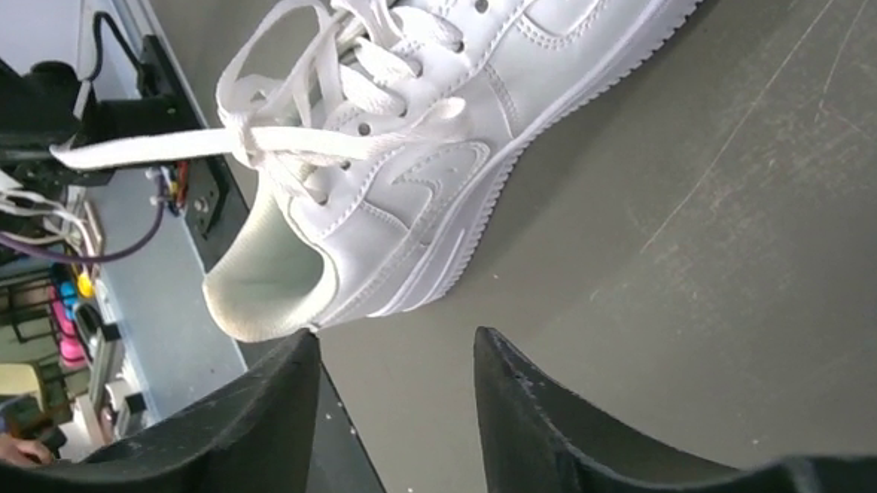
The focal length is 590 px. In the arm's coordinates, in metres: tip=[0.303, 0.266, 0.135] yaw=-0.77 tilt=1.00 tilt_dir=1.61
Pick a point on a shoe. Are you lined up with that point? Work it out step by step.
Shoe: at (515, 9)
Going straight down, the gripper lands at: (630, 262)
Error right in the image ≈ -0.007 m
Error up in the image ≈ 0.085 m
Image right, in the arm's axes = (cos(yaw), sin(yaw)) = (cos(-0.77), sin(-0.77)) = (0.718, -0.696)
Image up, in the arm's axes = (-sin(yaw), cos(yaw)) = (0.696, 0.718)
Move = error right * image right + error up * image up = -0.007 * (0.718, -0.696) + 0.085 * (0.696, 0.718) = (0.054, 0.066) m
Goal = tip + move = (0.303, 0.266) + (0.054, 0.066) = (0.357, 0.332) m
Distance to move = sqrt(0.054^2 + 0.066^2) = 0.085 m
Lined up (within 0.02 m)? 0.085 >= 0.02, so no
